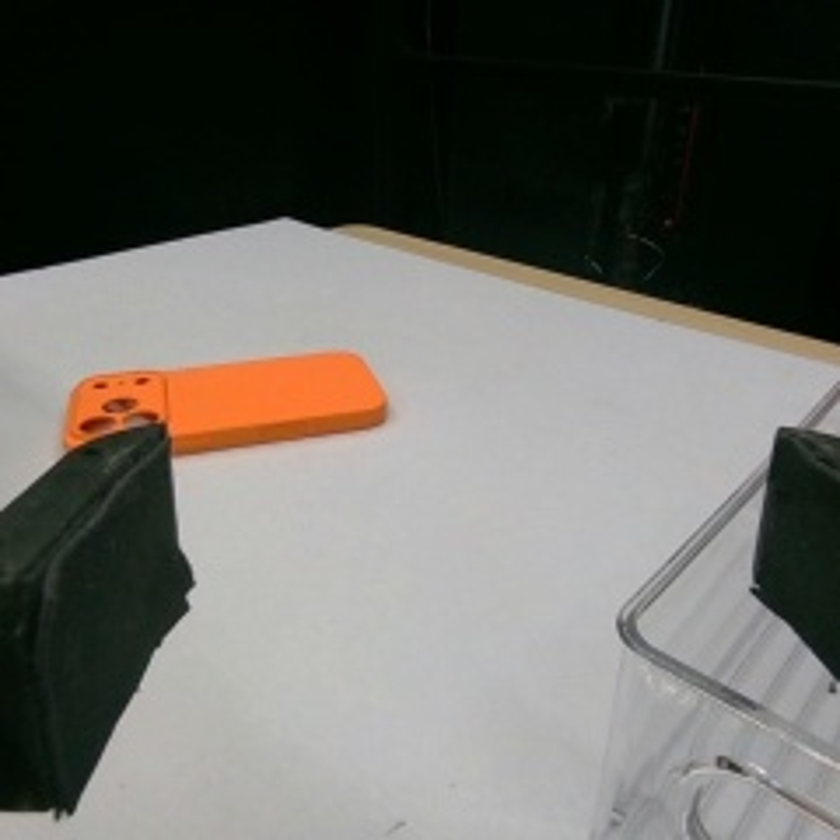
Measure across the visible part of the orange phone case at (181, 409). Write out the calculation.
Physical span ≈ 14.7 cm
Edge pixels: (69, 420), (379, 390)
Apparent span = √((379 − 69)² + (420 − 390)²) = 311 px
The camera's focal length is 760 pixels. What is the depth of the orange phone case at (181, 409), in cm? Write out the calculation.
Distance = focal length × physical span / apparent span = 760 × 14.7 / 311 = 35.9 cm
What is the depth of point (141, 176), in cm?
110.7
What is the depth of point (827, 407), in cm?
23.4
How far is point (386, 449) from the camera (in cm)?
35.5
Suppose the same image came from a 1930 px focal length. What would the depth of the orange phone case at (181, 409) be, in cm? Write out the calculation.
Distance = focal length × physical span / apparent span = 1930 × 14.7 / 311 = 91.2 cm
